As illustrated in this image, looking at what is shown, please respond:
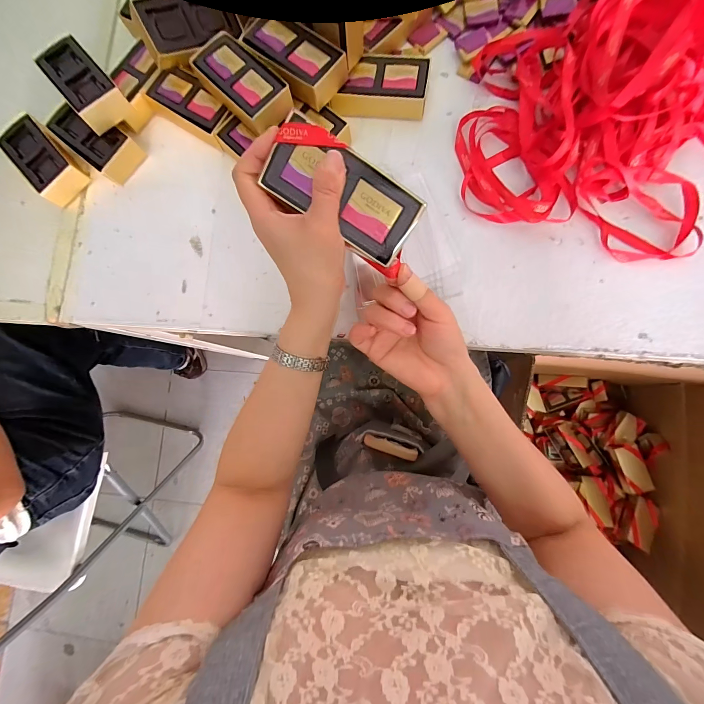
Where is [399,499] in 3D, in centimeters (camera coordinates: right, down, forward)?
(4.9, 15.4, 34.0)

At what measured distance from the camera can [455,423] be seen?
11.90 inches

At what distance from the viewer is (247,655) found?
169mm

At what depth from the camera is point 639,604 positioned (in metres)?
0.254

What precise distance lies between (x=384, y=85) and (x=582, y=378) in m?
0.875

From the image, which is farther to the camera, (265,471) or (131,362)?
(131,362)

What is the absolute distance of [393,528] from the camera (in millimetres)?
262

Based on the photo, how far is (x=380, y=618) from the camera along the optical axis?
193 mm

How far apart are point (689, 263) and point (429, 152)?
1.020 ft

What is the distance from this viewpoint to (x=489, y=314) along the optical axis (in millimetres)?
366

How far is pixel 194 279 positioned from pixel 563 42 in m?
0.501

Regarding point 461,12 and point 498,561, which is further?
point 461,12

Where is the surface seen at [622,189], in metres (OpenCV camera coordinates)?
(0.300, -0.180, 0.362)

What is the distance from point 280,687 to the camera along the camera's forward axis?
15.3 centimetres

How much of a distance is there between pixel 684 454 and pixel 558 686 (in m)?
0.939

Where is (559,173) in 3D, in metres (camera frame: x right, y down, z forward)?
(0.228, -0.196, 0.358)

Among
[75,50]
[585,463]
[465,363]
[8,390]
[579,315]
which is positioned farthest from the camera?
[585,463]

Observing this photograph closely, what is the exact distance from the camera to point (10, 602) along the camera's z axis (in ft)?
4.122

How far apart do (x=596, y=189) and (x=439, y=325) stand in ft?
0.881

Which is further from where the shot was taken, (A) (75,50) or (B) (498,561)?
(A) (75,50)

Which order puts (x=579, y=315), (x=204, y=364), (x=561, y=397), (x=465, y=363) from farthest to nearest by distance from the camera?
1. (x=204, y=364)
2. (x=561, y=397)
3. (x=579, y=315)
4. (x=465, y=363)

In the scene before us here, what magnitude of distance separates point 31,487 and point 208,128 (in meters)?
0.686

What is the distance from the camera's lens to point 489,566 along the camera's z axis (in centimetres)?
23.2
